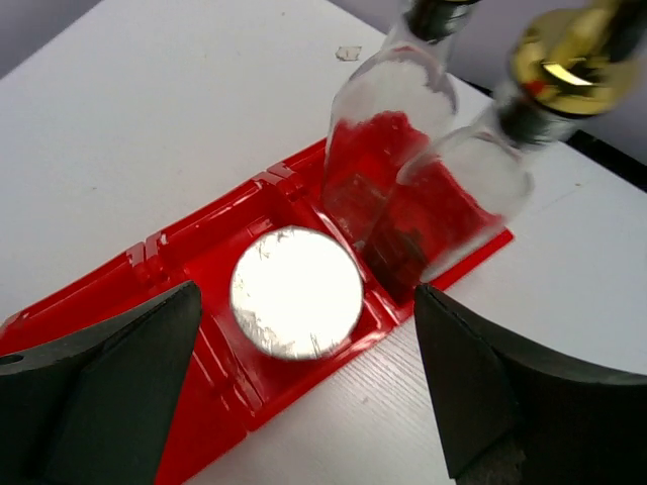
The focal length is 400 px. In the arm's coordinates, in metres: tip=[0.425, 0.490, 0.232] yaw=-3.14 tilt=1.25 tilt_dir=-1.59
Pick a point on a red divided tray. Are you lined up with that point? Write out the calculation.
Red divided tray: pixel (237, 388)
Spot straight below the gripper: (305, 315)
Gap right in the picture: about -0.044 m
Gap up in the picture: about -0.032 m
Picture right, in the arm's axes = (cos(yaw), sin(yaw)) = (cos(-3.14), sin(-3.14)) = (-1.000, -0.002)
Picture up, in the arm's axes = (-sin(yaw), cos(yaw)) = (0.002, -1.000)
Move = gap right * picture right + gap up * picture up = -0.044 * (-1.000, -0.002) + (-0.032) * (0.002, -1.000) = (0.044, 0.032) m
New position = tip + move = (0.425, 0.490) + (0.044, 0.032) = (0.469, 0.522) m
Length of the move = sqrt(0.044^2 + 0.032^2) = 0.054 m
Lined up (within 0.02 m)? 0.054 >= 0.02, so no
